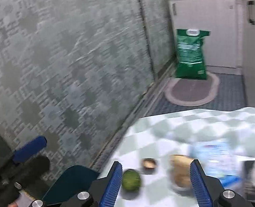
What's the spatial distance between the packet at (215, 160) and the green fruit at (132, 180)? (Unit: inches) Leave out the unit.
3.9
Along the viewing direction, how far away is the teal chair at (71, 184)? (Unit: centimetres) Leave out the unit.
46.1
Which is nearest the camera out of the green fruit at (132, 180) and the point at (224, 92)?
green fruit at (132, 180)
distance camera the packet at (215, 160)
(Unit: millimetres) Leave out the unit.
160
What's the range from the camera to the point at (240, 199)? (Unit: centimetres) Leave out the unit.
5.5
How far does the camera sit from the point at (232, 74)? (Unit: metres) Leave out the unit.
1.177
